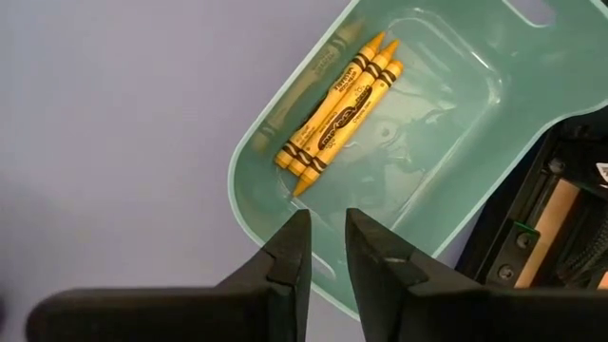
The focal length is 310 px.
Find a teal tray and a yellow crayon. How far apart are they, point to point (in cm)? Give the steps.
Teal tray: pixel (503, 58), depth ≈ 16.3 cm
Yellow crayon: pixel (368, 51), depth ≈ 16.7 cm
Offset across the image ≈ 7.1 cm
Depth offset = 16.7 - 16.3 = 0.4 cm
Distance = √(offset across the image² + depth offset²) = √(7.1² + 0.4²) = 7.1 cm
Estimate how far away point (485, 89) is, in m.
0.173
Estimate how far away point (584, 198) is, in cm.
18.3
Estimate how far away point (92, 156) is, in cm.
17.6
